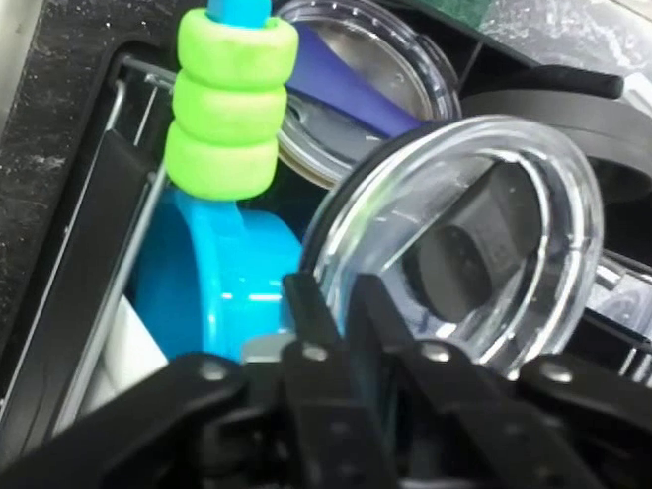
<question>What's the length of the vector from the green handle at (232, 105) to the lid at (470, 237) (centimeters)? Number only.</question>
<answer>7.9</answer>
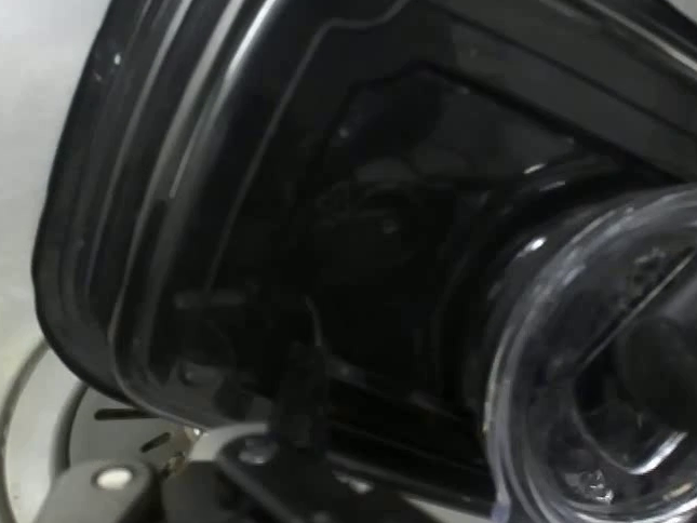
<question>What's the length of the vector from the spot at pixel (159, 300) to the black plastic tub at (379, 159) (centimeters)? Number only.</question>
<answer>5.3</answer>
